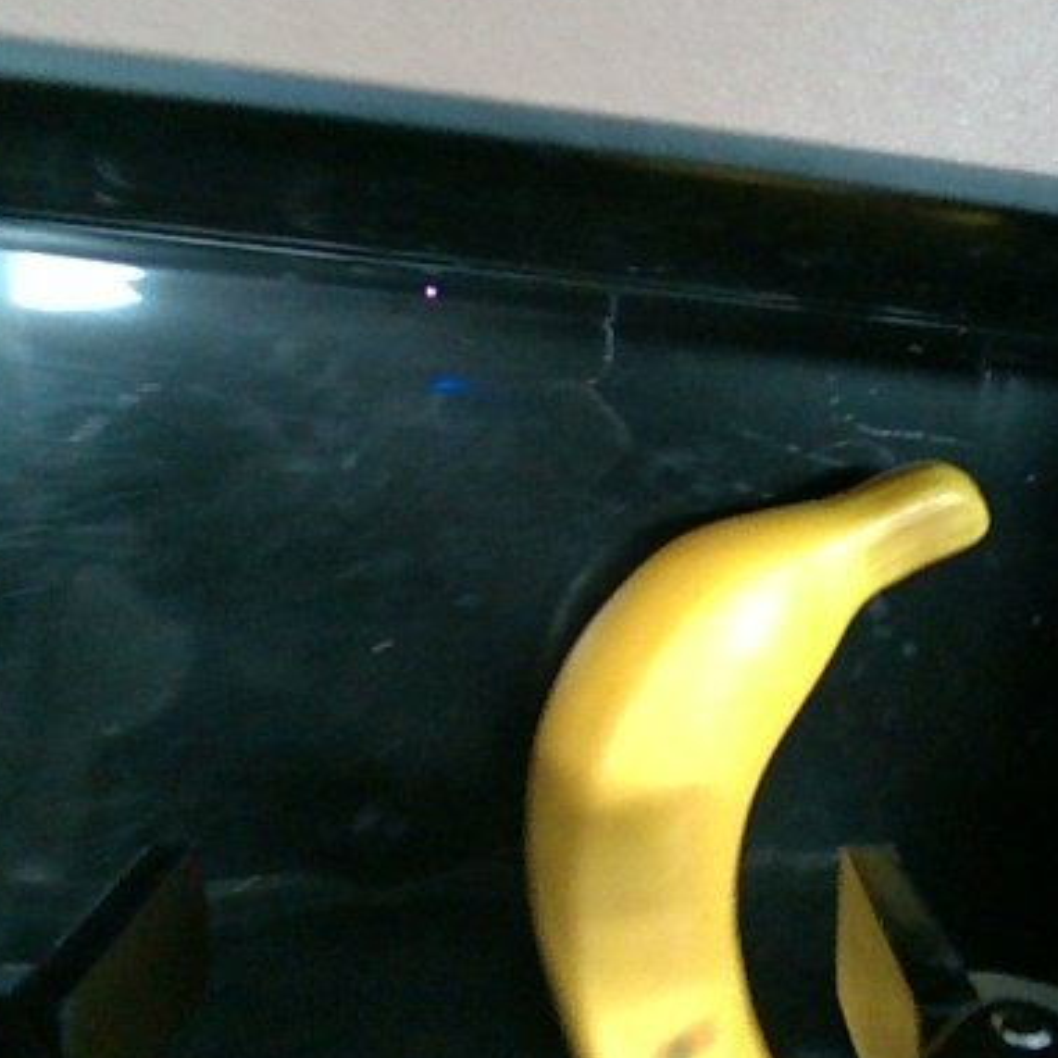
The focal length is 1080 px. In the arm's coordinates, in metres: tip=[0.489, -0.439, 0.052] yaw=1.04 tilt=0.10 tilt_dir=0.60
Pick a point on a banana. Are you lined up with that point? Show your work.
Banana: pixel (676, 798)
Spot straight below the gripper: (517, 822)
Offset right in the image: about 0.026 m
Offset up in the image: about 0.011 m
Image right, in the arm's axes = (cos(yaw), sin(yaw)) = (cos(1.04), sin(1.04)) = (0.506, 0.862)
Image up, in the arm's axes = (-sin(yaw), cos(yaw)) = (-0.862, 0.506)
Move = offset right * image right + offset up * image up = 0.026 * (0.506, 0.862) + 0.011 * (-0.862, 0.506) = (0.004, 0.028) m
Target = tip + move = (0.489, -0.439) + (0.004, 0.028) = (0.493, -0.411) m
Distance to move = sqrt(0.004^2 + 0.028^2) = 0.028 m
Lined up (within 0.02 m)? 0.028 >= 0.02, so no
